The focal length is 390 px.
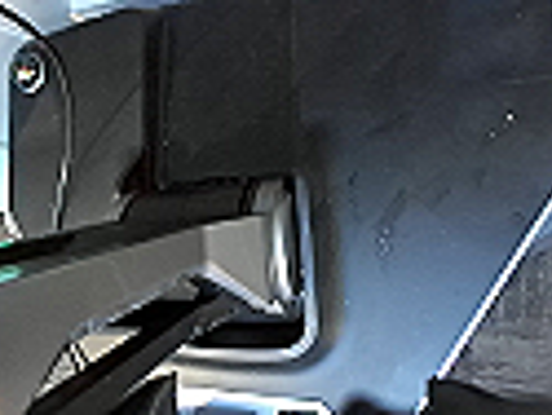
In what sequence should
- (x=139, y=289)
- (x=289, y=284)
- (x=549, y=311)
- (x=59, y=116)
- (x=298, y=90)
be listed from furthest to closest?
1. (x=549, y=311)
2. (x=59, y=116)
3. (x=298, y=90)
4. (x=289, y=284)
5. (x=139, y=289)

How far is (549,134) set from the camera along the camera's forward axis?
0.358 metres

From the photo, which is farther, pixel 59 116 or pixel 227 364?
pixel 59 116

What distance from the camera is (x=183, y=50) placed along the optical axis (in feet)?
1.634

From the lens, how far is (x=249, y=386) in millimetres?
412

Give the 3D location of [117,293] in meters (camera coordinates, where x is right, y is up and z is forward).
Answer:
(-0.069, -0.038, 0.162)

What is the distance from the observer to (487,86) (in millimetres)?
371

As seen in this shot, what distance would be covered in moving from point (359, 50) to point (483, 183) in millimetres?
174

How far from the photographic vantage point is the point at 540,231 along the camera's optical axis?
0.365 m

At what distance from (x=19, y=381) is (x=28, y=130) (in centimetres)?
50.4

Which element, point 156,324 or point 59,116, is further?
point 59,116

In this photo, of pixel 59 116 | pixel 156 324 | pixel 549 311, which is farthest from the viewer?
pixel 549 311

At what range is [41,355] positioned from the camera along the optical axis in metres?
0.123

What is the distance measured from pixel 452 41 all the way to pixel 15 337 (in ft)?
1.355

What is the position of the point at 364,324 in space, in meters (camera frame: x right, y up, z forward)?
(0.086, -0.115, 0.388)

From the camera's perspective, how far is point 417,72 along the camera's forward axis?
0.387 meters

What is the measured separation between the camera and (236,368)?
0.415m

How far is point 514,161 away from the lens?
0.364 m

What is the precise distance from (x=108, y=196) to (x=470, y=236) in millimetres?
403

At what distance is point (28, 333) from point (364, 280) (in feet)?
1.051

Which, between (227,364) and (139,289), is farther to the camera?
(227,364)

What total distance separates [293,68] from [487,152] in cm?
21.9

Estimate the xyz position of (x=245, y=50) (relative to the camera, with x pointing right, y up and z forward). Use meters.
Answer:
(-0.039, 0.192, 0.473)
